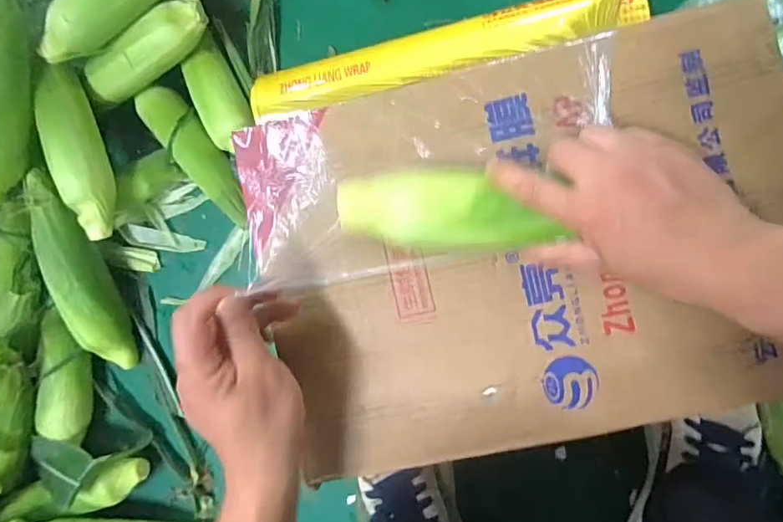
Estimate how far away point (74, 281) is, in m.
0.55
